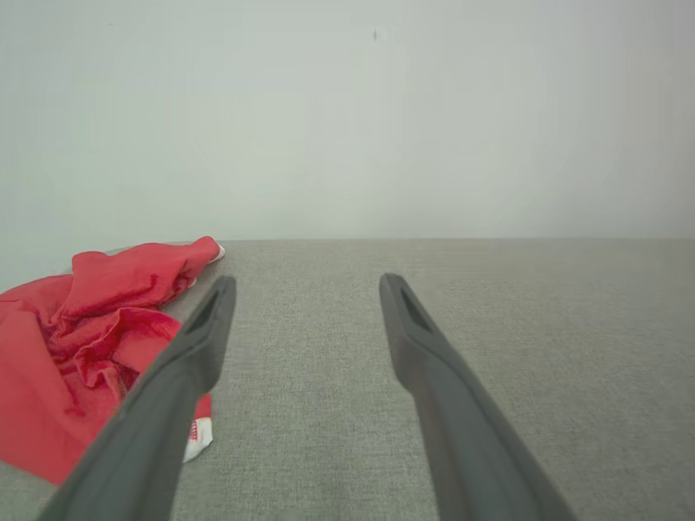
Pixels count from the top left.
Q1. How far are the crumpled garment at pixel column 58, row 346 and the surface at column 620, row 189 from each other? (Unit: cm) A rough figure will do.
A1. 82 cm

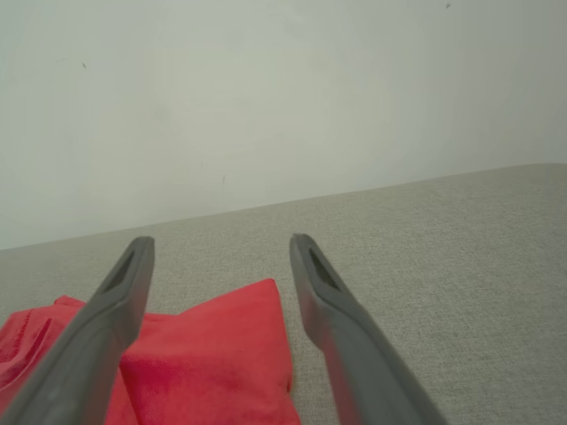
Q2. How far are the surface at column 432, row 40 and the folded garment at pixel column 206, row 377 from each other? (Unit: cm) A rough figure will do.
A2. 57 cm

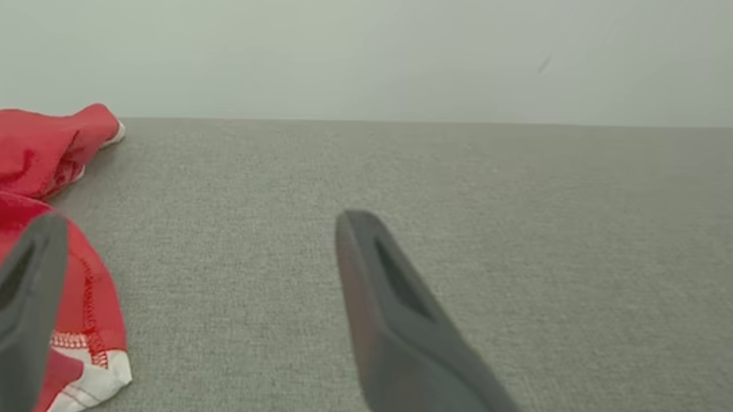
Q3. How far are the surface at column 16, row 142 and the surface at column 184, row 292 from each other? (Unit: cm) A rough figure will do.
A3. 13 cm

